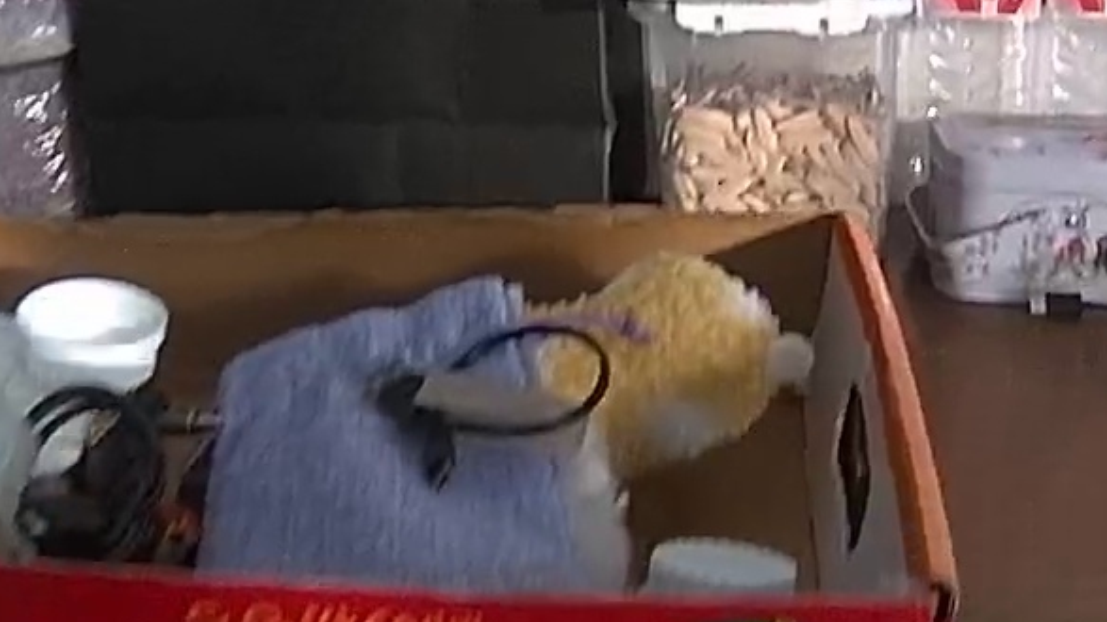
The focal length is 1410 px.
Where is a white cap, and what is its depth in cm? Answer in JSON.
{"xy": [87, 332], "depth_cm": 37.5}
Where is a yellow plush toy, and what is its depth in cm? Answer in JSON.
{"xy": [694, 362], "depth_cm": 37.8}
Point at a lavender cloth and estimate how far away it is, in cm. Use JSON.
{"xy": [389, 475], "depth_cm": 33.9}
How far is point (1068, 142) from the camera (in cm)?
54.0
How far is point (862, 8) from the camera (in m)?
0.522
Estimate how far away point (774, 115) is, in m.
0.565
